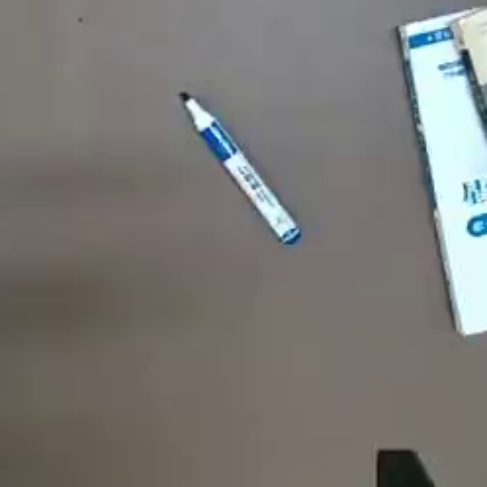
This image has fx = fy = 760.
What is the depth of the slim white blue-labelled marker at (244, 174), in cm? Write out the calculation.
Actual size ≈ 13.6 cm
Edge pixels: (183, 92), (294, 241)
Size in the image = √((294 − 183)² + (241 − 92)²) = 186 px
Depth = focal length × actual size / size in the image = 760 × 13.6 / 186 = 55.6 cm
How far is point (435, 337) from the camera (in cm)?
58.3
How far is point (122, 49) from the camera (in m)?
0.547
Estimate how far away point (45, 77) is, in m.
0.549
